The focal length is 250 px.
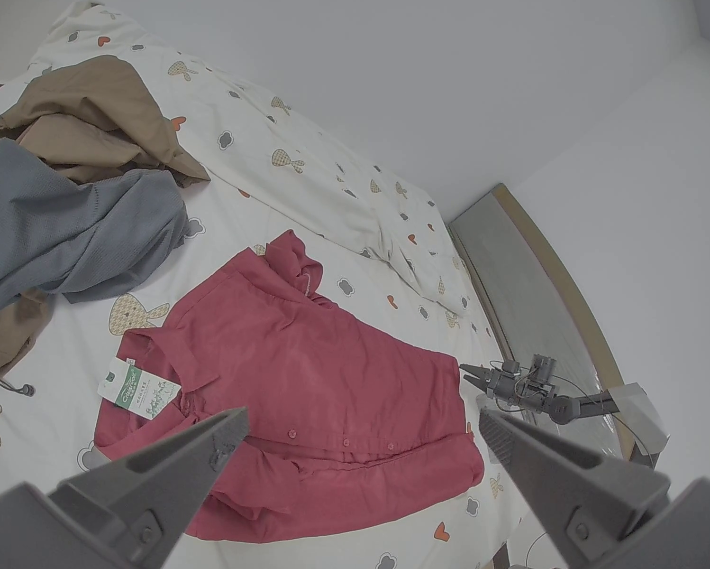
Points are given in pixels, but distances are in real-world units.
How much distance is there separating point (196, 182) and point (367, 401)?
0.540m

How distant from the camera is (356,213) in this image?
0.619m

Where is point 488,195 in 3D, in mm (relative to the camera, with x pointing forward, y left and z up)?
(1275, -773, 523)

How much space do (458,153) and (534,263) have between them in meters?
0.635

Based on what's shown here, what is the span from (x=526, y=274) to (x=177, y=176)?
1304 mm

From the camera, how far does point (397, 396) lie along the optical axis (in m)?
0.462

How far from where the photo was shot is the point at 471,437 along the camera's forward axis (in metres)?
0.459

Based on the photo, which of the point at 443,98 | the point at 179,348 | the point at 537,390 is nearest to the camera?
the point at 179,348

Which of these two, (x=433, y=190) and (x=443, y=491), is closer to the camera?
(x=443, y=491)

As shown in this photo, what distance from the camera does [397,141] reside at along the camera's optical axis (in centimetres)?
96.0

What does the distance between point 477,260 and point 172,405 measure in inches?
54.63

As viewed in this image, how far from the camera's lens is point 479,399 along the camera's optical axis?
2.023ft

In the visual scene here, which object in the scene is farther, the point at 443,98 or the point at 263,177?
the point at 443,98

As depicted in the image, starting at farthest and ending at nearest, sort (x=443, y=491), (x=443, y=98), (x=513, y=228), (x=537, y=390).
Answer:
(x=513, y=228) > (x=443, y=98) > (x=537, y=390) > (x=443, y=491)

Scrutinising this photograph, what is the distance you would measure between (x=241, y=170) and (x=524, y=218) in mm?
1305

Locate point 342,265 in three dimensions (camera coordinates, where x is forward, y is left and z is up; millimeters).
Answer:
(589, 29, 46)

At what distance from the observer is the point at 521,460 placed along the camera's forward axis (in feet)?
0.191

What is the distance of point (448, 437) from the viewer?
0.452 meters

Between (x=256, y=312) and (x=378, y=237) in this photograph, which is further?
(x=378, y=237)

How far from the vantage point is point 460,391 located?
609mm

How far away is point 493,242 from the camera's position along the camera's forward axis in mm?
1196

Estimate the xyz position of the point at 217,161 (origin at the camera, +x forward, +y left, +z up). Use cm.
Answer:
(48.9, 31.7, 28.4)

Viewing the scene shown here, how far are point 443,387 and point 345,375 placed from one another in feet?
0.945
